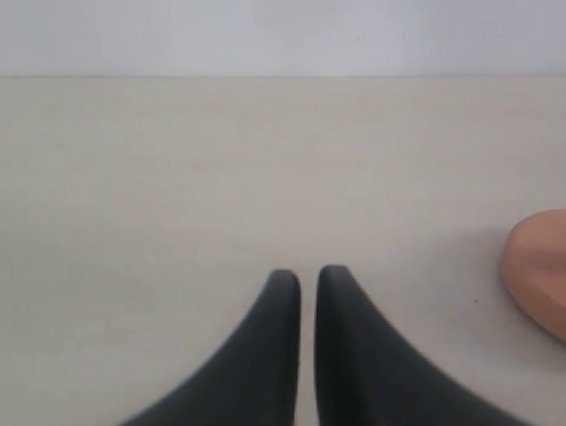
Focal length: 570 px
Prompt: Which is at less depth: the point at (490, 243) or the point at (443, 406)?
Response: point at (443, 406)

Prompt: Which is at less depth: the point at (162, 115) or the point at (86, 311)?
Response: point at (86, 311)

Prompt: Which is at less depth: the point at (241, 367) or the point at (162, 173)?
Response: point at (241, 367)

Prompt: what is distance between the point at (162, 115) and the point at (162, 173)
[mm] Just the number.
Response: 113

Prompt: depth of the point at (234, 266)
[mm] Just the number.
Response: 399

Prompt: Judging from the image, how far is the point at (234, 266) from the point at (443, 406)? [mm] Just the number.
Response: 336

